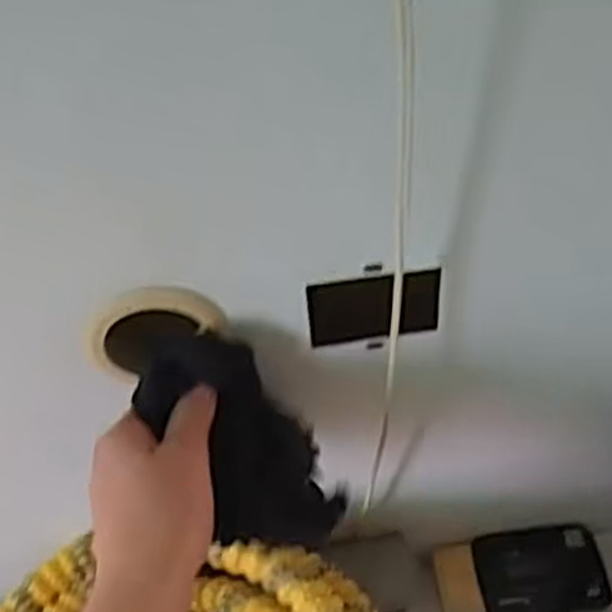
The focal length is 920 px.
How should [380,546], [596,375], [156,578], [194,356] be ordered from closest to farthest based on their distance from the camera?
[156,578], [194,356], [380,546], [596,375]

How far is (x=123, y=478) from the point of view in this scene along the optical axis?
1.397 ft

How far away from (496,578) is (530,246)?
0.443m

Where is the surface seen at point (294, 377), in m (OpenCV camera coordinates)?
(-0.007, 0.040, 0.506)

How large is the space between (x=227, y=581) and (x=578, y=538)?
0.263 meters

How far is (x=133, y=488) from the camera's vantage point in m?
0.421

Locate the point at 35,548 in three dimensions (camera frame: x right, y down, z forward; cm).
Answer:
(-18.4, 16.6, 62.2)

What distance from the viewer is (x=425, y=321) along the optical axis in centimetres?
49.5

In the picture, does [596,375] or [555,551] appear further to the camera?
[596,375]

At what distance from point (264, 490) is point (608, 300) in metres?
0.585

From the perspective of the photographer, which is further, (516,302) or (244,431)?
(516,302)

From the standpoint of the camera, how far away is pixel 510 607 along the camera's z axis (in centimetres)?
63.4

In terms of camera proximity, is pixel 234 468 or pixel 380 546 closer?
pixel 234 468

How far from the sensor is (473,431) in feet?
3.273

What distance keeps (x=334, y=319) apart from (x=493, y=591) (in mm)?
269

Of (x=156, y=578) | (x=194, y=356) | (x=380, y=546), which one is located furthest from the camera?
(x=380, y=546)

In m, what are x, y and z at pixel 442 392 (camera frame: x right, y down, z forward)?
(0.081, 0.052, 0.542)

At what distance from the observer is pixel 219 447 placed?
1.545 ft

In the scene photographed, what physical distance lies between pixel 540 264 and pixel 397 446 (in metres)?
0.471

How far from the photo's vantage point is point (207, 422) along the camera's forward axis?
463 millimetres

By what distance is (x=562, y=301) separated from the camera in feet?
3.182

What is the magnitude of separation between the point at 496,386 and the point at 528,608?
39.2 centimetres

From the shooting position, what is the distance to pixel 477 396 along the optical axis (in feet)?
3.316
